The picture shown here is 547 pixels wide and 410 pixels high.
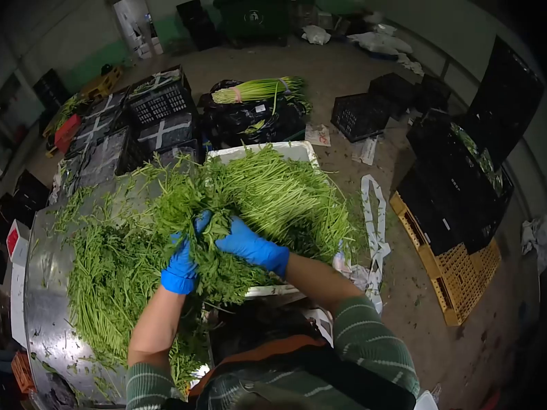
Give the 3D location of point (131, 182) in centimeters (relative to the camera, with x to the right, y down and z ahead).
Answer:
(-53.8, -8.9, 66.6)

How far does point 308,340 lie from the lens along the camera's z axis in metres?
0.250

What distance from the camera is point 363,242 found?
54.52 inches

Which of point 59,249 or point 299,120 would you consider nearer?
point 59,249

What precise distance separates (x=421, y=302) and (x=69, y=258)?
206.8cm

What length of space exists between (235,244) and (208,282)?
0.096 m

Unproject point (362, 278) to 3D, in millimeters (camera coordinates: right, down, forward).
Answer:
(594, 473, 1226)

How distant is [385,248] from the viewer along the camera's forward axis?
4.356 ft

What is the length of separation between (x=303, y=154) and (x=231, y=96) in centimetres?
69.8

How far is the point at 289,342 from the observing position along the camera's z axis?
9.85 inches

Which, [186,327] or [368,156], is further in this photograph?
[368,156]

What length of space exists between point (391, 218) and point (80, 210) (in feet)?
6.420

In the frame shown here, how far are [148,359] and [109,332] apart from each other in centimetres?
31.2

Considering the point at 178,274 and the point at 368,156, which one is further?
the point at 368,156

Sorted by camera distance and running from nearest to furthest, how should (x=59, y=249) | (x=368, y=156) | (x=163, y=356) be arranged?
(x=163, y=356), (x=59, y=249), (x=368, y=156)

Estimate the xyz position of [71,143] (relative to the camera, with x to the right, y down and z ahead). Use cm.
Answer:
(-149.0, -48.4, 97.3)

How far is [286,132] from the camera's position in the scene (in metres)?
1.355

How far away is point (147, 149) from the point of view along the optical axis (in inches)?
48.99

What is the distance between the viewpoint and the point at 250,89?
1210 mm

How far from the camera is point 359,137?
1.803m

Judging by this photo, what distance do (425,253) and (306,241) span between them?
1233 millimetres

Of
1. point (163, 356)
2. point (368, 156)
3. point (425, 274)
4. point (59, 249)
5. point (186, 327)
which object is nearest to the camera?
point (163, 356)

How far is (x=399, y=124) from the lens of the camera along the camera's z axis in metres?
1.974
